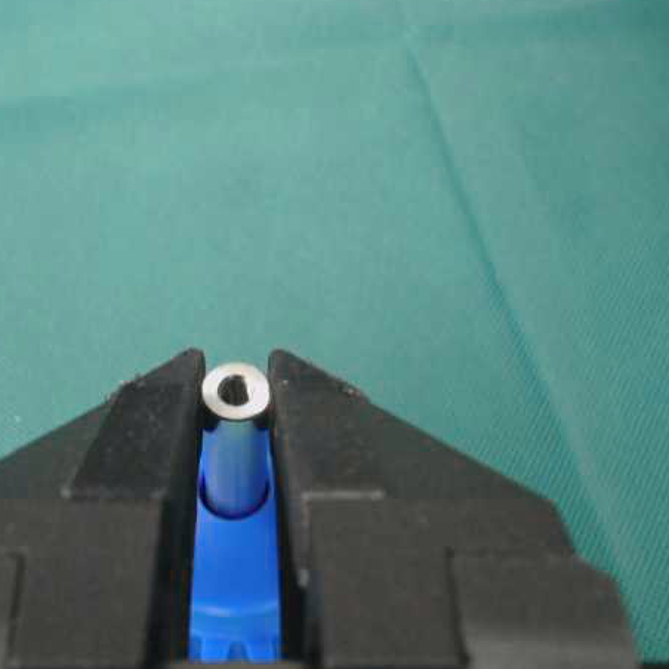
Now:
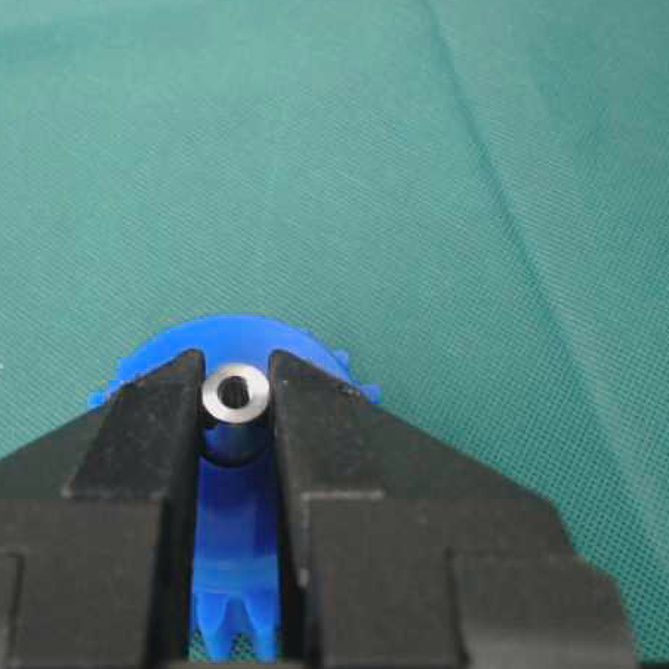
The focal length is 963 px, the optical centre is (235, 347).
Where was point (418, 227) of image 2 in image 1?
[410, 290]
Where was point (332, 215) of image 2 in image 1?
[330, 278]
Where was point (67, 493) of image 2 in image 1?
on the gripper
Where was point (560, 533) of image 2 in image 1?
on the gripper
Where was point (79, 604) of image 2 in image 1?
on the gripper
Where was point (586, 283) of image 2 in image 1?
[568, 345]
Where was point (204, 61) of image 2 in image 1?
[211, 132]
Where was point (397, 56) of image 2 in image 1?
[392, 129]
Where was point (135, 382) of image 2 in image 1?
on the gripper
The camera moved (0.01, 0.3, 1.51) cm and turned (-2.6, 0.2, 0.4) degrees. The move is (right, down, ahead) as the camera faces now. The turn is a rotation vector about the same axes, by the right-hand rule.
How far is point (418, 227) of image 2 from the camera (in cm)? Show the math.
Same point in image 1: (410, 290)
Lens distortion: small
Without the rotation = (410, 290) rotated by (2.6, -0.2, -0.4) degrees = (407, 245)
Parallax in y = 245 - 227 = 18 px
Pixels from centre = 245 - 347 = -102 px
Depth = (focal length · move down - pixels from centre · move ahead) / parallax = (963 · 0.3 - (-102) · 1.51) / 18 = (288.9 - (-154.02)) / 18 = 442.92 / 18 = 24.6 cm
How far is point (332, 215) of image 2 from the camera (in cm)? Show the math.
Same point in image 1: (330, 278)
Lens distortion: small
Without the rotation = (330, 278) rotated by (2.6, -0.2, -0.4) degrees = (326, 233)
Parallax in y = 233 - 215 = 18 px
Pixels from centre = 233 - 347 = -114 px
Depth = (focal length · move down - pixels from centre · move ahead) / parallax = (963 · 0.3 - (-114) · 1.51) / 18 = (288.9 - (-172.14)) / 18 = 461.04 / 18 = 25.6 cm
